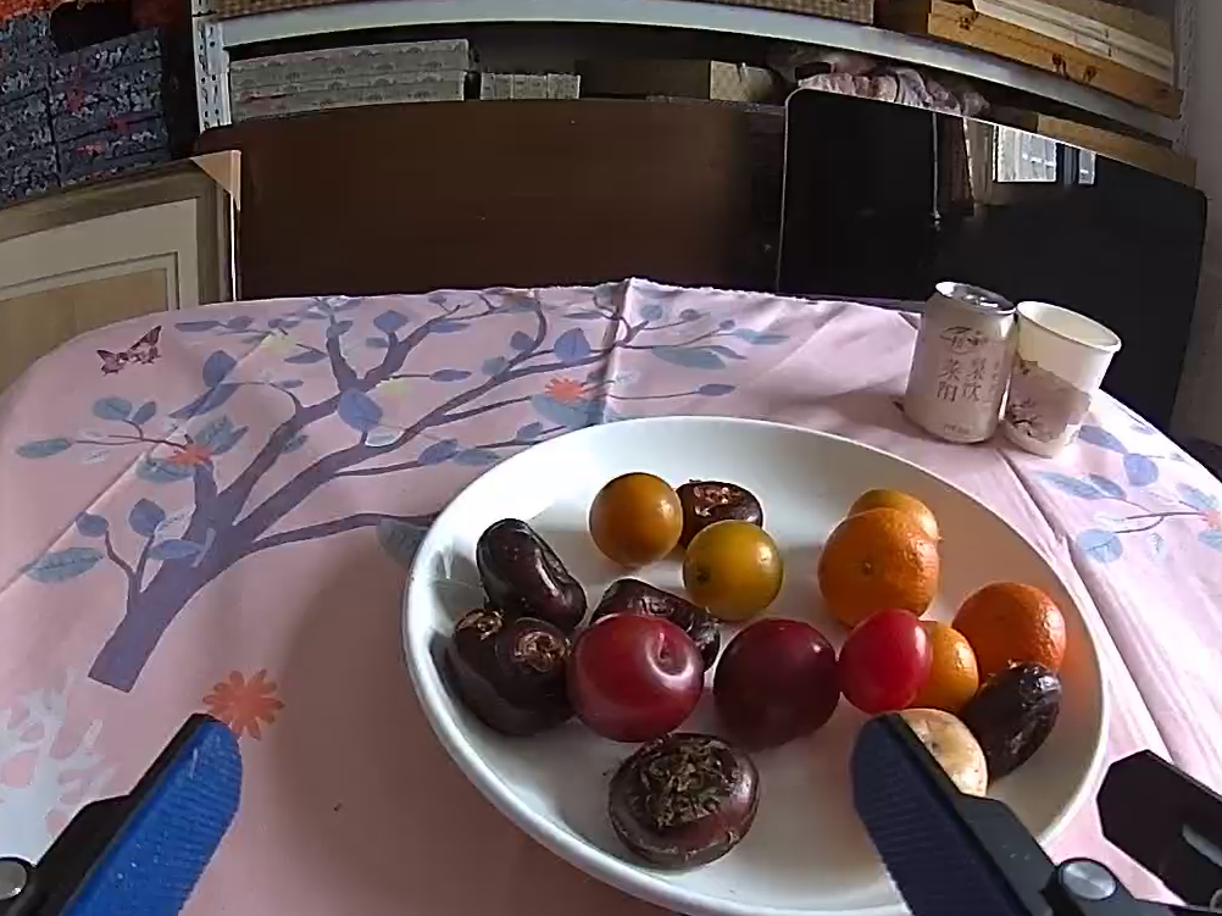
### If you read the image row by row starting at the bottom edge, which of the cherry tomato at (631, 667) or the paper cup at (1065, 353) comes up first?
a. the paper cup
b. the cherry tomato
b

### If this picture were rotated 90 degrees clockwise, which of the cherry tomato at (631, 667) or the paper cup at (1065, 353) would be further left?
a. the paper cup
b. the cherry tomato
b

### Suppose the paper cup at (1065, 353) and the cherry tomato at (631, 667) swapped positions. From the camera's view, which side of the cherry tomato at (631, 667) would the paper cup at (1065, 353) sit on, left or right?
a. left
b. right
a

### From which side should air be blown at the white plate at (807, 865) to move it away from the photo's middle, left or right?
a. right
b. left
b

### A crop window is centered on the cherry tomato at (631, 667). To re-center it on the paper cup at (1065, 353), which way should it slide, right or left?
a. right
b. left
a

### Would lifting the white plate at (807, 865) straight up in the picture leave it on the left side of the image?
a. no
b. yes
a

